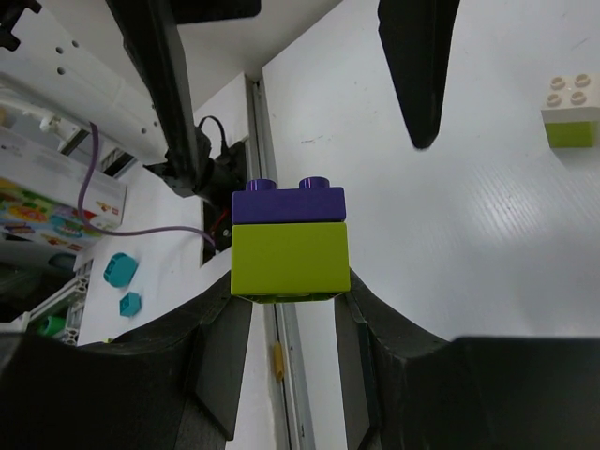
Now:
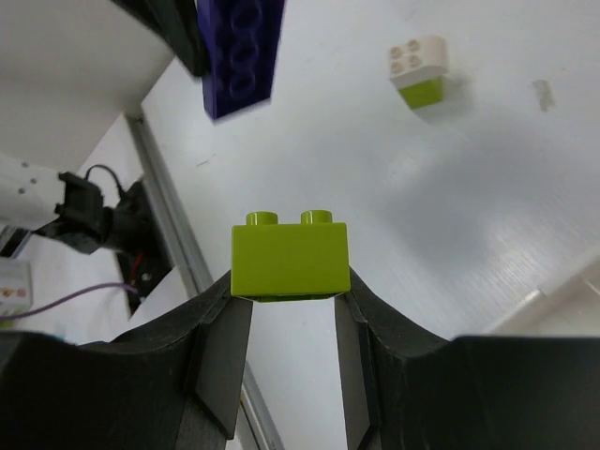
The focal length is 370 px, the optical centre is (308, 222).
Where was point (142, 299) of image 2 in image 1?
[216, 252]
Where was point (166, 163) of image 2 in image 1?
[272, 131]
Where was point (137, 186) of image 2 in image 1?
[239, 145]
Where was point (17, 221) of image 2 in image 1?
[132, 151]
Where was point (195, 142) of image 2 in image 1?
[305, 119]
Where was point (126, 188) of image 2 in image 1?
[229, 145]
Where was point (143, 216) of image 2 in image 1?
[238, 175]
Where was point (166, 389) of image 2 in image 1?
on the gripper
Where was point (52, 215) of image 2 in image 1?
[162, 158]
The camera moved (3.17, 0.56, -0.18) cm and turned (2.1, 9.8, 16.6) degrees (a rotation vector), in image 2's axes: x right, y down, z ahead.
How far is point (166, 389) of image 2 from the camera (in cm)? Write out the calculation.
Same point in image 1: it moves with the camera, so can't triangulate
Depth by eye: about 5.8 cm
